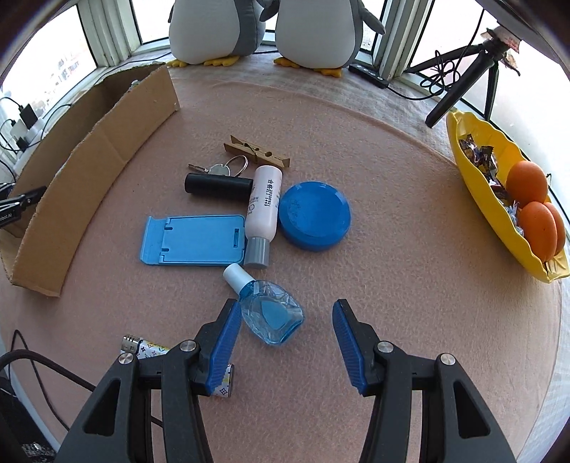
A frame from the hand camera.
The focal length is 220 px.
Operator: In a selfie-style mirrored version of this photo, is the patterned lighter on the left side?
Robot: no
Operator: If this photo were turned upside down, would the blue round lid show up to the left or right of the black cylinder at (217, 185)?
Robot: left
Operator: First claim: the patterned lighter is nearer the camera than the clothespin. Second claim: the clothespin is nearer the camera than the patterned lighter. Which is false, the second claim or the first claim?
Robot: the second claim
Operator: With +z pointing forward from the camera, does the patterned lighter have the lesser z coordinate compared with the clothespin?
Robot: yes
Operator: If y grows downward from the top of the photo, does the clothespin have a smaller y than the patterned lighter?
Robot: yes
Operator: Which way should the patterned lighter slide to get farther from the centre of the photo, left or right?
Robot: left
